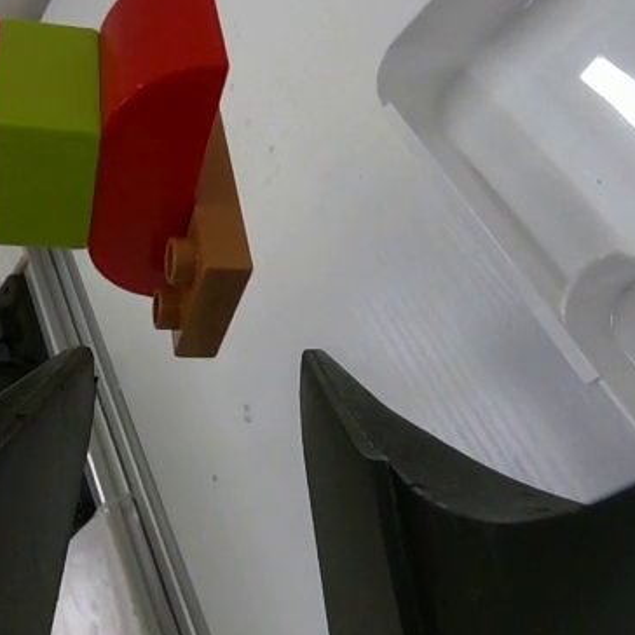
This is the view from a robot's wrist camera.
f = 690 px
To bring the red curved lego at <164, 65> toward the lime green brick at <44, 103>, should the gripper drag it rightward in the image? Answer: no
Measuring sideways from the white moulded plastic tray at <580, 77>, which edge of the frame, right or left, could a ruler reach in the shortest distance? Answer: right
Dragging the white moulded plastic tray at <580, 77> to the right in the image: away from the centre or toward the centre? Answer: away from the centre
